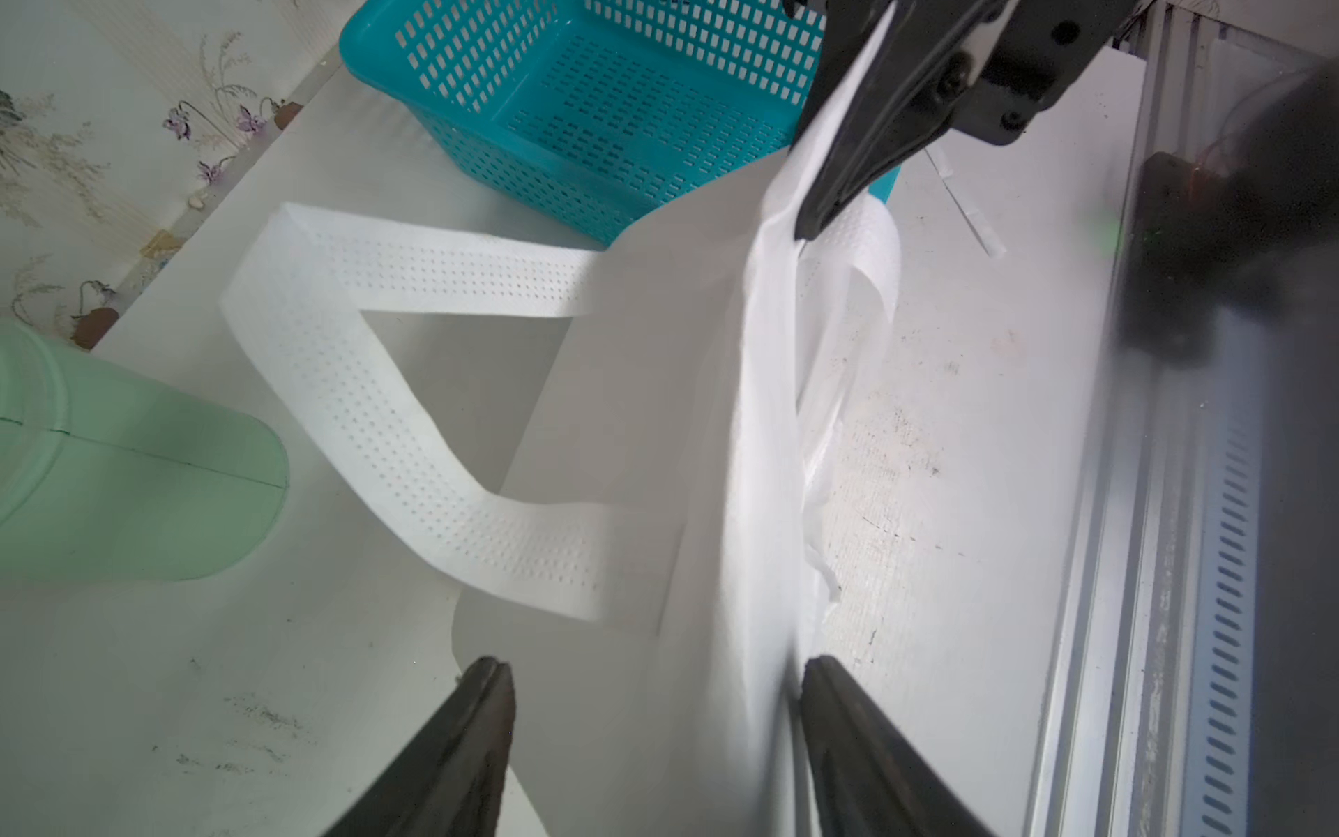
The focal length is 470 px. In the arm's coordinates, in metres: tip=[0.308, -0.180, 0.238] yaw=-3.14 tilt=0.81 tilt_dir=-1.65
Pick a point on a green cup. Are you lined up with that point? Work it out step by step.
Green cup: pixel (141, 478)
Going straight down, the gripper lands at: (633, 615)
Gap right in the picture ≈ -0.239 m
Gap up in the picture ≈ 0.063 m
Picture right, in the arm's axes = (cos(yaw), sin(yaw)) = (cos(-3.14), sin(-3.14)) = (-1.000, -0.002)
Picture up, in the arm's axes = (-sin(yaw), cos(yaw)) = (0.002, -1.000)
Move = gap right * picture right + gap up * picture up = -0.239 * (-1.000, -0.002) + 0.063 * (0.002, -1.000) = (0.239, -0.063) m
New position = tip + move = (0.308, -0.180) + (0.239, -0.063) = (0.547, -0.243) m
Length of the move = sqrt(0.239^2 + (-0.063)^2) = 0.247 m
Lined up (within 0.02 m)? 0.247 >= 0.02, so no
